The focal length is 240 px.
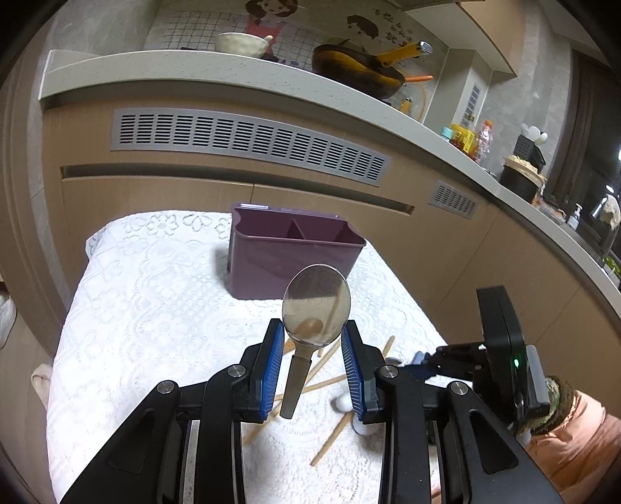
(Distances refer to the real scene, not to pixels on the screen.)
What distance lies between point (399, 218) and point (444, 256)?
357 millimetres

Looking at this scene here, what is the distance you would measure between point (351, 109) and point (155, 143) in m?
0.365

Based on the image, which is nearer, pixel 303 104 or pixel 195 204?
pixel 303 104

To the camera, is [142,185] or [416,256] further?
[416,256]

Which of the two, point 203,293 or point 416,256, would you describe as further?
point 416,256

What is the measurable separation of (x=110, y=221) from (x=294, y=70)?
46.1 cm

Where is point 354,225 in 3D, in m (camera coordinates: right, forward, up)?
(0.109, 0.589, 0.093)

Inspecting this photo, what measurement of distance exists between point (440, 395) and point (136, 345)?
28.9 cm

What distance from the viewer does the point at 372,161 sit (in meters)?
0.491

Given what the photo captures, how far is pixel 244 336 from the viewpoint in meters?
0.278

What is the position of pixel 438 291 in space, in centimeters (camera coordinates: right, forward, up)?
(56.6, 94.7, -13.1)

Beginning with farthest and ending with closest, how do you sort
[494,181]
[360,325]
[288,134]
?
[494,181] → [288,134] → [360,325]

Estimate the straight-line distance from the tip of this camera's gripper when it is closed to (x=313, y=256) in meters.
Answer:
0.191

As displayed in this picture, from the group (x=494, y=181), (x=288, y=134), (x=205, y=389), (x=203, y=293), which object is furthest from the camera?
(x=494, y=181)

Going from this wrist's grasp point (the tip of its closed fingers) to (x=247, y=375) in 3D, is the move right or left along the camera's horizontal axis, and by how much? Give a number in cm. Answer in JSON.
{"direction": "left", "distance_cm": 2.2}

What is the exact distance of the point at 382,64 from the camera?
17.27 inches

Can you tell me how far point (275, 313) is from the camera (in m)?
0.325

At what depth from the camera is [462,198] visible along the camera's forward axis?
66.5cm

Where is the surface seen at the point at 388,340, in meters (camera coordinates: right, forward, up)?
(0.120, 0.344, -0.122)

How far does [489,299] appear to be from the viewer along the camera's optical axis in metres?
0.143

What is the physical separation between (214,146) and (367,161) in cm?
32.1

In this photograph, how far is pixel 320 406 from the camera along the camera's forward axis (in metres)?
0.231

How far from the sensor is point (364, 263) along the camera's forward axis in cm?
50.4

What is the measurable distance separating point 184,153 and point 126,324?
303mm

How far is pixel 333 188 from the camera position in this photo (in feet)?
1.692

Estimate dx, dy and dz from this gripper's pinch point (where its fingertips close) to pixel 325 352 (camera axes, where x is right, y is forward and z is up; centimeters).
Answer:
(1.9, 16.6, -8.4)

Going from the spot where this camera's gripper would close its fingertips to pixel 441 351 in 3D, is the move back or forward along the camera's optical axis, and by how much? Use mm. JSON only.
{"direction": "forward", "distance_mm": 90}
